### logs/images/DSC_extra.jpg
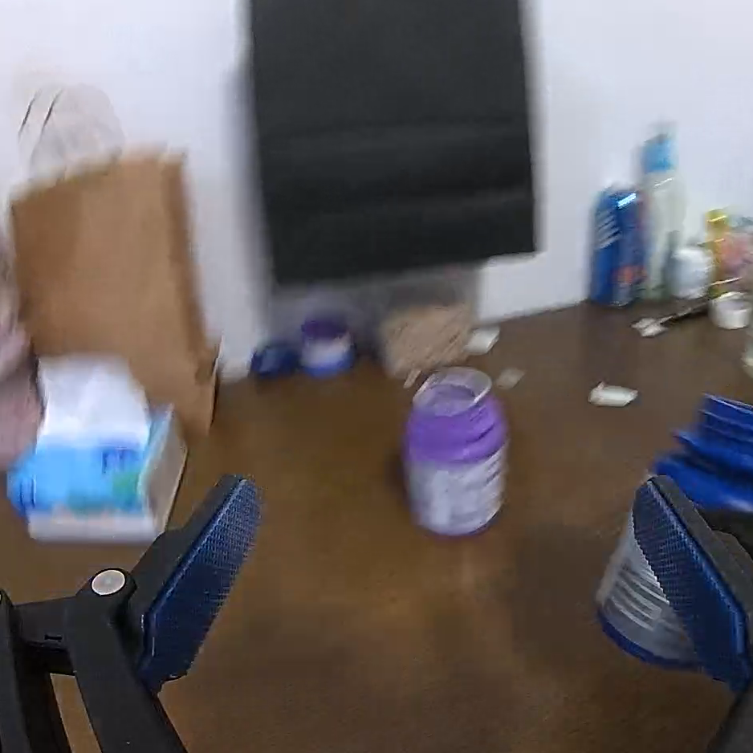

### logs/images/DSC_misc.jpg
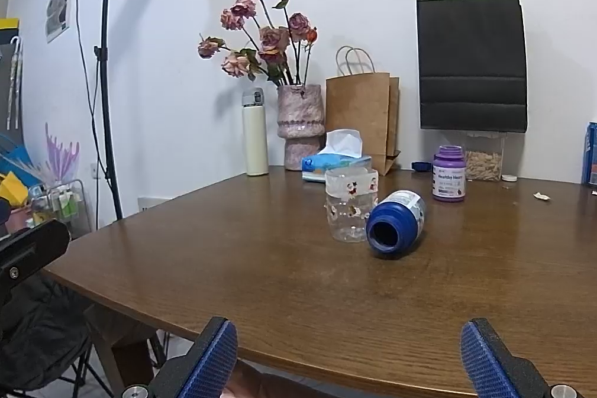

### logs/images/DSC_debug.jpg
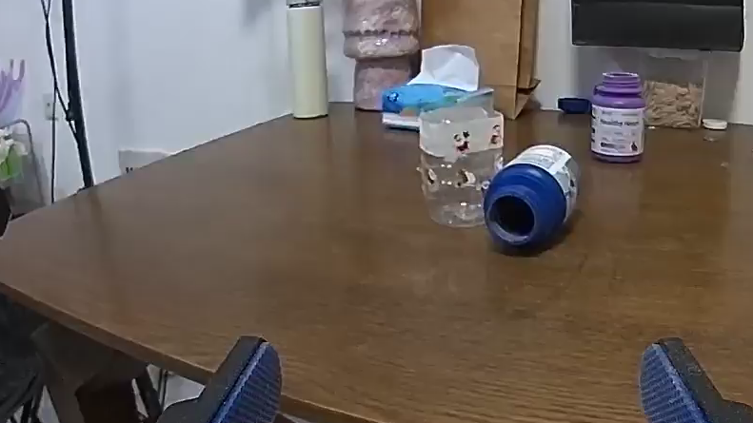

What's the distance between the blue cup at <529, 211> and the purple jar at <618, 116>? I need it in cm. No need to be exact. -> Around 26 centimeters
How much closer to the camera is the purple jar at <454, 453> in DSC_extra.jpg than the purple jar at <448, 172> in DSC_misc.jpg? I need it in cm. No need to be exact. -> 35 centimeters
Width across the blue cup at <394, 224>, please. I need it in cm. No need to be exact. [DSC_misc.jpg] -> Around 6 centimeters
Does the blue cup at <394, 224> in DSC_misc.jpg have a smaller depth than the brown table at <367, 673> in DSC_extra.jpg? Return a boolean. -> False
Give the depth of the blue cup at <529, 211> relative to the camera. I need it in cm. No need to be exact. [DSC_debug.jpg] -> Around 43 centimeters
